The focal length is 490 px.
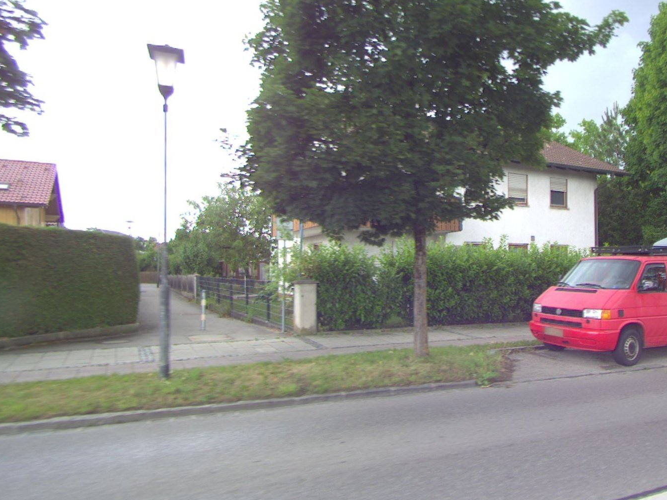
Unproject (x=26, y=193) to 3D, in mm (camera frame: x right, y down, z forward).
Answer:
(-16085, -2860, 27695)

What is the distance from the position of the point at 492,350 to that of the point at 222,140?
5553mm

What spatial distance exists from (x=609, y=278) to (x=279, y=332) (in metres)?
7.01

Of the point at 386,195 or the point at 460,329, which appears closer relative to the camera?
the point at 386,195

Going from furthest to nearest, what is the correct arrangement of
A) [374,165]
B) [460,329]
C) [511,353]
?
[460,329] > [511,353] > [374,165]

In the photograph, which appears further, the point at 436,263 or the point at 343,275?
the point at 436,263

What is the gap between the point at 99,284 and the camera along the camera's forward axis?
1132 cm

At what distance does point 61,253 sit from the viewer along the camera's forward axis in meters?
10.5

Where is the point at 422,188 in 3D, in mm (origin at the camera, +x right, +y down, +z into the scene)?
(1273, -842, 6873)

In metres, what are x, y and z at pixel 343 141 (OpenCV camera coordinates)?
(0.15, -1.40, 6.58)

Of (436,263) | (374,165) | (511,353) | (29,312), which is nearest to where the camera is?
(374,165)

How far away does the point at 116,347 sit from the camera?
8917mm

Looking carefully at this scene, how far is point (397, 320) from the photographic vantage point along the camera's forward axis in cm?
1239

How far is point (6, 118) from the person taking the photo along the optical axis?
6072 millimetres

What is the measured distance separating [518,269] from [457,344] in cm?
553

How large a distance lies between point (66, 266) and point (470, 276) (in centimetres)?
933

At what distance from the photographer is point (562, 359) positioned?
8016 mm

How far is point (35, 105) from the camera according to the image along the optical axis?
6.29 meters

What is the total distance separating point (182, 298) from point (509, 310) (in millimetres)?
17991

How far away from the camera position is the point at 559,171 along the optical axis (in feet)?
66.7

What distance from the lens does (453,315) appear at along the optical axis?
41.7 feet

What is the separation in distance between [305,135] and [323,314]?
5.71 metres
